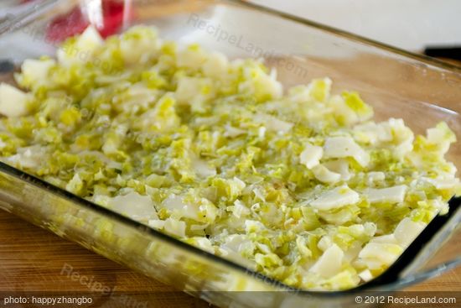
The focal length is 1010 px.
Prompt: how long is the white potato chunk at (336,199)
A rough figure will do.
Response: about 1 inch

Prompt: how far away is the white potato chunk at (336,199) from the camera in this shot
A rough figure will do.
Response: about 20 inches

